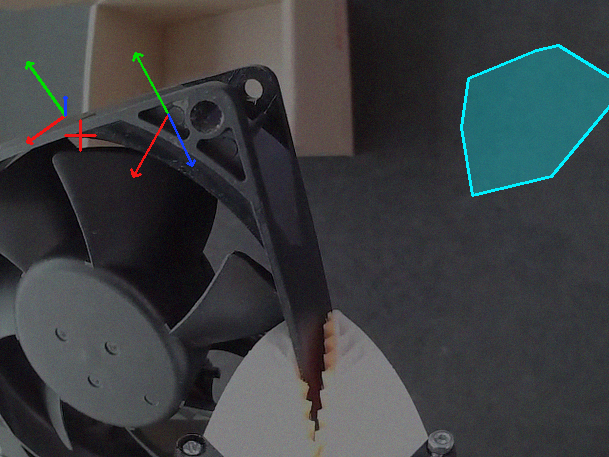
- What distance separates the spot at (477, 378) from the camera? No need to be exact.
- Roughly 329 mm.
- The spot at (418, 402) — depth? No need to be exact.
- Roughly 349 mm.
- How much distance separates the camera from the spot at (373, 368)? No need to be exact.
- Roughly 124 mm.
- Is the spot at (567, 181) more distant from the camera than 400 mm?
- No.
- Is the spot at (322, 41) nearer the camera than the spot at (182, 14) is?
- Yes.
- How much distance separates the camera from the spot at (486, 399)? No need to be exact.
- Roughly 327 mm.
